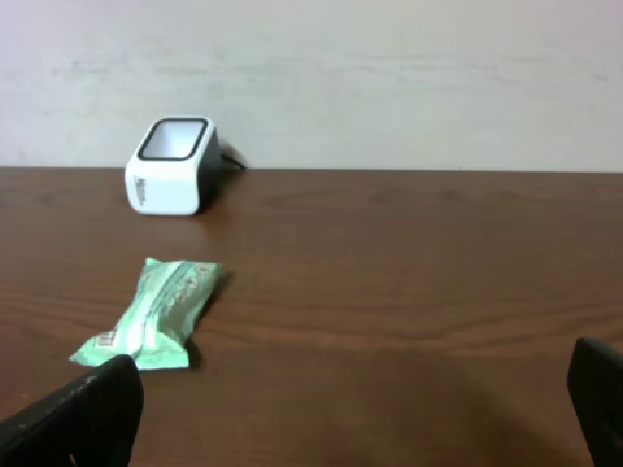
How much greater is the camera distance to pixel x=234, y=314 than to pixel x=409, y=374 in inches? approximately 2.7 inches
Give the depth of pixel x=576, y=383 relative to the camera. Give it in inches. approximately 3.5 inches
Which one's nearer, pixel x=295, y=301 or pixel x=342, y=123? pixel x=295, y=301
